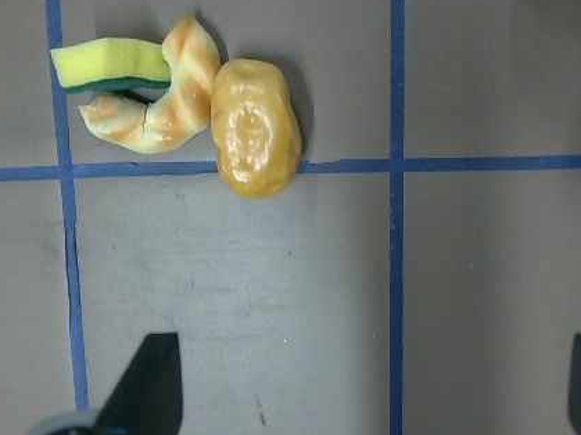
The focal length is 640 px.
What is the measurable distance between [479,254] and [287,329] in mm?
150

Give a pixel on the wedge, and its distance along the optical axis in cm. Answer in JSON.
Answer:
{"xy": [108, 65], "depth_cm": 40.2}

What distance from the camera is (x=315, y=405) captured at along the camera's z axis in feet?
1.585

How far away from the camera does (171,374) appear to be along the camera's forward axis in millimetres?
133

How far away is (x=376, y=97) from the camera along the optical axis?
17.59 inches

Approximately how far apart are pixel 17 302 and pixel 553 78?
419mm

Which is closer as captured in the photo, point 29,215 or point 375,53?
point 375,53

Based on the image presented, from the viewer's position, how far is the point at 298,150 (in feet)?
1.408

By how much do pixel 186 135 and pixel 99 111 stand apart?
0.059 meters

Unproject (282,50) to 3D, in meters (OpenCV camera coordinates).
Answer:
(-0.006, -0.117, 0.446)

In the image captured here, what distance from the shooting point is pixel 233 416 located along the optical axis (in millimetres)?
488

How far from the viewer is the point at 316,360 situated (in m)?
0.478

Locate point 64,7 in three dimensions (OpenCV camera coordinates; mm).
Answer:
(-158, -147, 450)

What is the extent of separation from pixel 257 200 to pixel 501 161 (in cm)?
17.7

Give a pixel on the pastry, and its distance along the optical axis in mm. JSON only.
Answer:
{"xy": [190, 92], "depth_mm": 428}

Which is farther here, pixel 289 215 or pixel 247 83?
pixel 289 215

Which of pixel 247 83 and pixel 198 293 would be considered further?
pixel 198 293

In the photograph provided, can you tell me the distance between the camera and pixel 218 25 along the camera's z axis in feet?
1.462

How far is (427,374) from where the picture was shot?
0.475 metres
